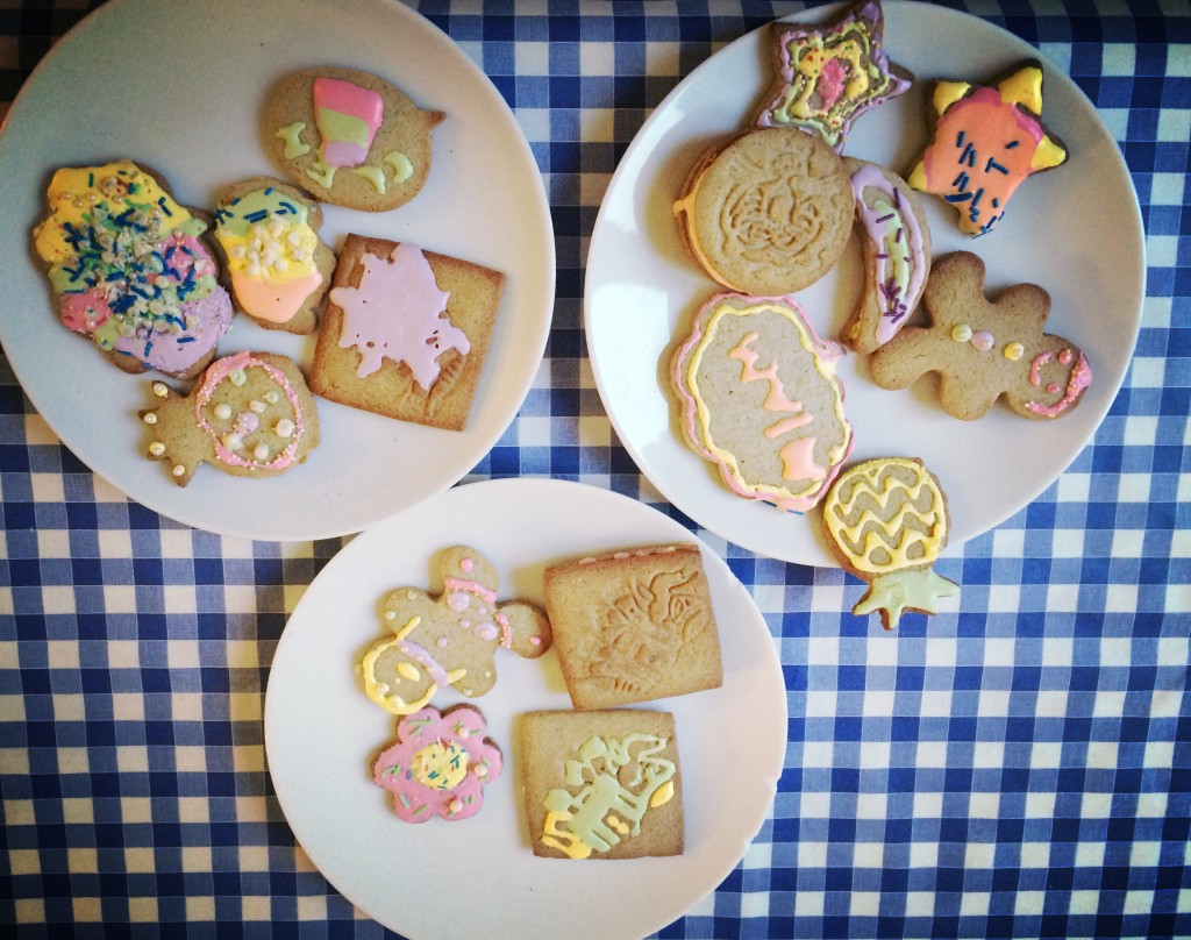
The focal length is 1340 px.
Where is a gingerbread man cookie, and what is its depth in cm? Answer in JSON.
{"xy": [984, 347], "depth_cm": 53.8}
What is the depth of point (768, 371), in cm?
53.9
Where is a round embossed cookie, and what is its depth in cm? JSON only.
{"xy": [767, 211], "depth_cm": 51.6}
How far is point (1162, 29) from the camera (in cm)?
54.0
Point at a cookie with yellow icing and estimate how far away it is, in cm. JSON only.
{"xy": [134, 269], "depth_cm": 51.7}
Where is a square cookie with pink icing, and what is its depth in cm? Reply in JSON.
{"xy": [406, 333], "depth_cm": 53.0}
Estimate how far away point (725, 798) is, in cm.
58.1
